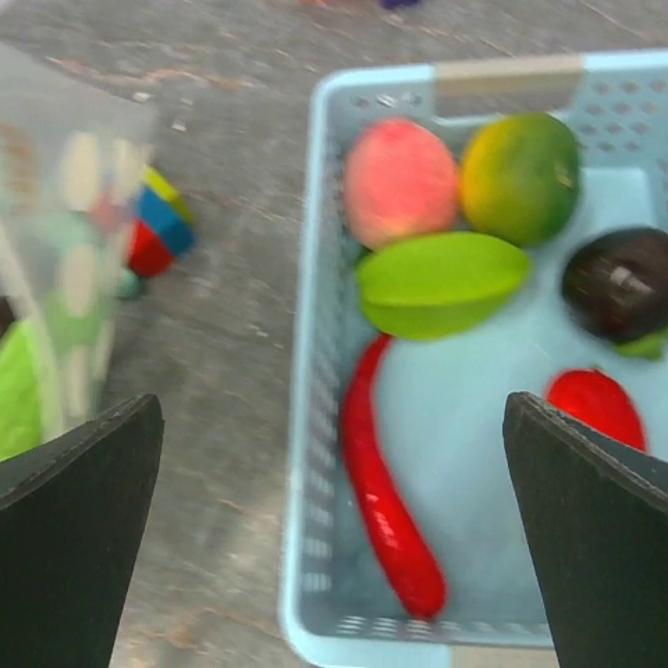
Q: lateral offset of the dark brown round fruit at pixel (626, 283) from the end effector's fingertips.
Right 14.5cm
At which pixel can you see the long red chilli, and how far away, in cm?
(384, 487), 30.0cm
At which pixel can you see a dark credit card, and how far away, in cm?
Not visible
